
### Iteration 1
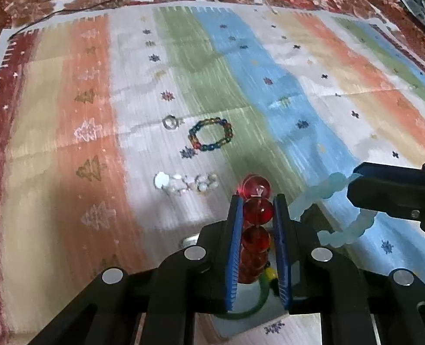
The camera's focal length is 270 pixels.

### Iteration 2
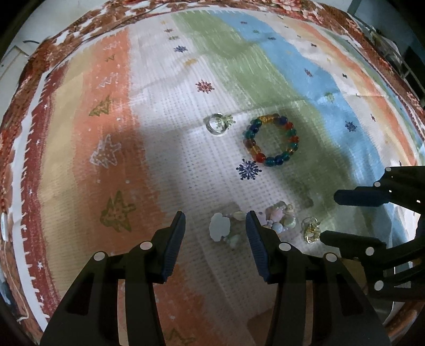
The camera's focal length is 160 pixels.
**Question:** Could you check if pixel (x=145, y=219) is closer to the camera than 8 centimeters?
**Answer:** No.

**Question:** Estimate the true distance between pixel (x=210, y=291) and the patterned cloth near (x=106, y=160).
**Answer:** About 16.2 centimeters.

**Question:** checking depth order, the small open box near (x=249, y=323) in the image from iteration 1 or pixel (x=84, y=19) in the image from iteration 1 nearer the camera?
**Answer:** The small open box near (x=249, y=323) in the image from iteration 1.

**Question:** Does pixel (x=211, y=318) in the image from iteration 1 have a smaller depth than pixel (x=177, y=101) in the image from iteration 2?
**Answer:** No.

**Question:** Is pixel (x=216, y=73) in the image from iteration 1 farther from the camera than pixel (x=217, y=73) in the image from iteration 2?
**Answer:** Yes.

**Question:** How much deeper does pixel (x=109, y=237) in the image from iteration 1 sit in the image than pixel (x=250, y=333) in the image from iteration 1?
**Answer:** About 3.9 centimeters.

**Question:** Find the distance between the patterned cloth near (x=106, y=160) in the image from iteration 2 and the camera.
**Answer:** About 14.4 centimeters.

